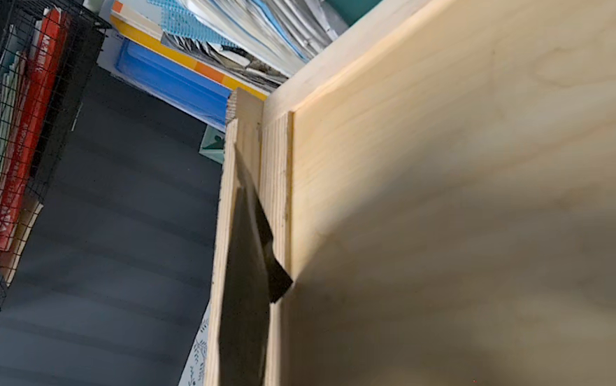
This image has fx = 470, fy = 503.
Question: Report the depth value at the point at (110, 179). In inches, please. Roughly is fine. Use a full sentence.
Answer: Looking through the camera, the point at (110, 179) is about 22 in away.

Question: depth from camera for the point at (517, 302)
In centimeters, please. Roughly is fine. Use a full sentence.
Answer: Measured from the camera, the point at (517, 302) is 12 cm away.

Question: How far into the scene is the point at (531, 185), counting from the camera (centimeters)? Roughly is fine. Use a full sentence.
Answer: The point at (531, 185) appears at a camera distance of 13 cm.

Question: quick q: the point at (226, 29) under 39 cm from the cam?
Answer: yes

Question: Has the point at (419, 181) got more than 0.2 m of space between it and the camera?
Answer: no

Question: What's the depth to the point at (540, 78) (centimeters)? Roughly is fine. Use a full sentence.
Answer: In camera coordinates, the point at (540, 78) has a depth of 13 cm.

